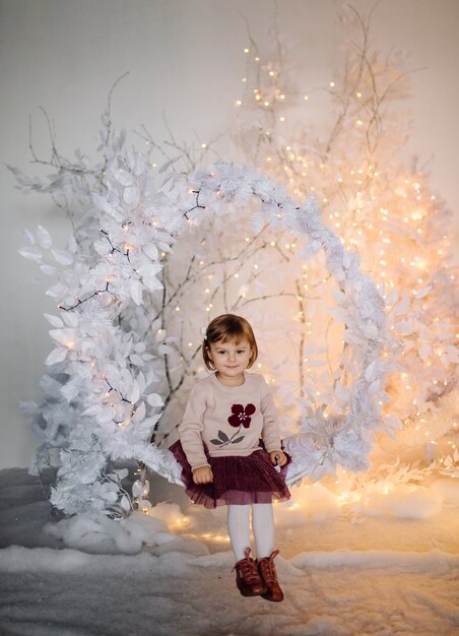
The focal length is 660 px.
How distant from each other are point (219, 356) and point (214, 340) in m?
0.05

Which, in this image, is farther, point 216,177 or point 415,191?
point 415,191

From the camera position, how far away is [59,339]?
2.11 meters

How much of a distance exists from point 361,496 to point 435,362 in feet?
2.43

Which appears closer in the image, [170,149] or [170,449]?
[170,449]

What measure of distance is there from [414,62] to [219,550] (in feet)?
8.83

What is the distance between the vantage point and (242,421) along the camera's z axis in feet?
7.00

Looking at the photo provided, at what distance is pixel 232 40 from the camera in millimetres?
3455

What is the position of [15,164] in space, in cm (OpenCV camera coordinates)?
(-106, -77, 330)

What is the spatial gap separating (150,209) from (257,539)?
1089mm

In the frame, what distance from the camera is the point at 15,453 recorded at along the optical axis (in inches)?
132

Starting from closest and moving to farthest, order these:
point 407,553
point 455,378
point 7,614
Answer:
point 7,614, point 407,553, point 455,378

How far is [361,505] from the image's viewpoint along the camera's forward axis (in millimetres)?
2646

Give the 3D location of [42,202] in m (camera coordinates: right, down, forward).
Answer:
(-0.93, -0.57, 3.30)

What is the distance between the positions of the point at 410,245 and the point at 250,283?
31.2 inches

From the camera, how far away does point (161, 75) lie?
11.2 feet

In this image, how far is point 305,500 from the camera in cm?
279

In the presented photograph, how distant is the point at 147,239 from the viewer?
2150mm

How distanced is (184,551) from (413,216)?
1.81 m

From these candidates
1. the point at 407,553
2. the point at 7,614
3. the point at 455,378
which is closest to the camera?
the point at 7,614

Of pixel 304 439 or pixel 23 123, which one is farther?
pixel 23 123

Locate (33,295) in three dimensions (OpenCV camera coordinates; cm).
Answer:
(-99, -11, 333)

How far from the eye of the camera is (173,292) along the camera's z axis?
335 cm
